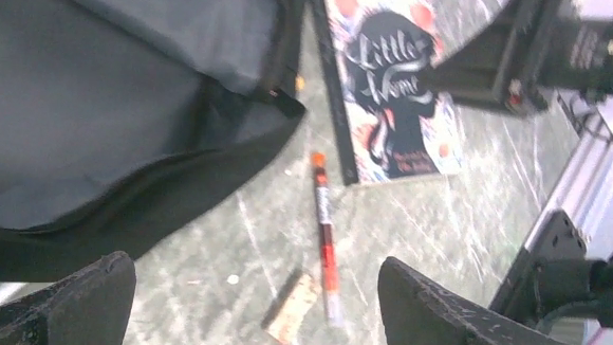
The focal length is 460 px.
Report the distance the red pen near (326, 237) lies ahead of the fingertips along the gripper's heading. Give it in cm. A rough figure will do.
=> 14 centimetres.
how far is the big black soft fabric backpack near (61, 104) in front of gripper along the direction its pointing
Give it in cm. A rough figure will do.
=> 14 centimetres.
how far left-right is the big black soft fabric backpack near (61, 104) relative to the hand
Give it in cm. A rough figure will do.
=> Left 12 centimetres.
